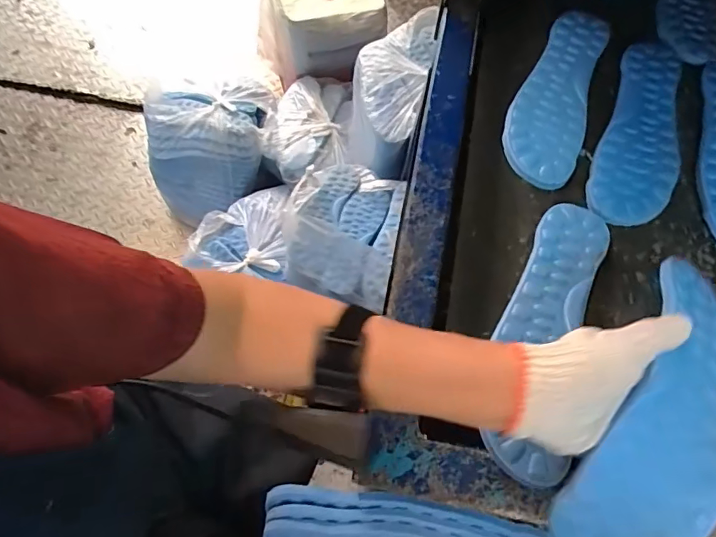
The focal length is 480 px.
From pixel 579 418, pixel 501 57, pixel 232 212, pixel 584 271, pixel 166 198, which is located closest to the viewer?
pixel 579 418

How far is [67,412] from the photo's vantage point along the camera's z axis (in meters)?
0.267

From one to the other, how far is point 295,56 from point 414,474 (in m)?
1.054

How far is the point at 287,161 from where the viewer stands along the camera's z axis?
1.090m

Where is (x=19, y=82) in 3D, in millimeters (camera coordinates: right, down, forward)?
(-934, -512, 1323)

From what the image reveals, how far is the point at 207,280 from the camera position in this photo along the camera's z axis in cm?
34.1

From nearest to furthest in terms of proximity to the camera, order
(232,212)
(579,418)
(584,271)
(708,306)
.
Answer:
(579,418) < (708,306) < (584,271) < (232,212)

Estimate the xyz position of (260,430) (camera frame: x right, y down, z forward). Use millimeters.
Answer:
(-102, 170, 504)

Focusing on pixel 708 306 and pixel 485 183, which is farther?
pixel 485 183

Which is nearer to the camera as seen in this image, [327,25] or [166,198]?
[327,25]

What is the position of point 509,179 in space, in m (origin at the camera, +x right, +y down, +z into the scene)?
(0.159, -0.093, 0.502)

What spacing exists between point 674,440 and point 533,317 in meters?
0.144

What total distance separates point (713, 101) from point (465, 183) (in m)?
0.329

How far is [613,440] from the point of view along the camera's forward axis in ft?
1.046

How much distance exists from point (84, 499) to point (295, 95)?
3.423 ft

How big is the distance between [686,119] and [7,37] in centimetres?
169.5

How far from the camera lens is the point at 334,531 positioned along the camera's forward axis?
16.24 inches

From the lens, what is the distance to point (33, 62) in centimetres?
134.8

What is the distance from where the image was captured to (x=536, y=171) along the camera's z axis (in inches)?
19.77

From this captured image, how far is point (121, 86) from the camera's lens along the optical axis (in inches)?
52.59

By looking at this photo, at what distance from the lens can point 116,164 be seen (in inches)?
49.77

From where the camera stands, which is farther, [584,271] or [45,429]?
[584,271]

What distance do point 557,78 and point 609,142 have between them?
9.7 centimetres
